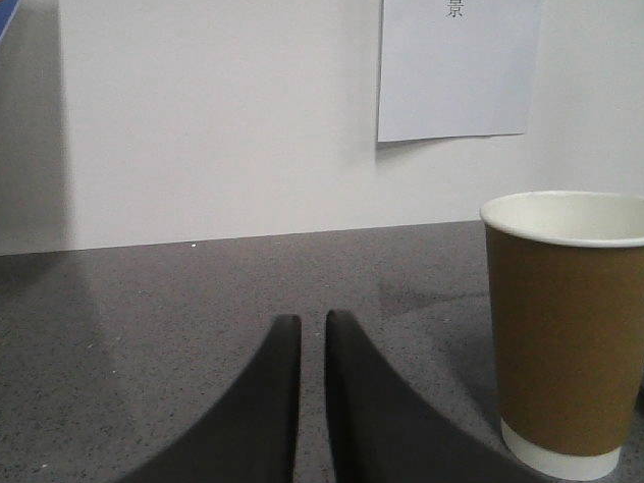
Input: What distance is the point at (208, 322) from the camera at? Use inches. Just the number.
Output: 15.7
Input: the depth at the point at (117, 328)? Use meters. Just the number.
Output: 0.398
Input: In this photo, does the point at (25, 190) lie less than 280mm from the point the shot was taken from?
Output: no
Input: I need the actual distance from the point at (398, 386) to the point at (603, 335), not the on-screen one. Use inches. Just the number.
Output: 6.9
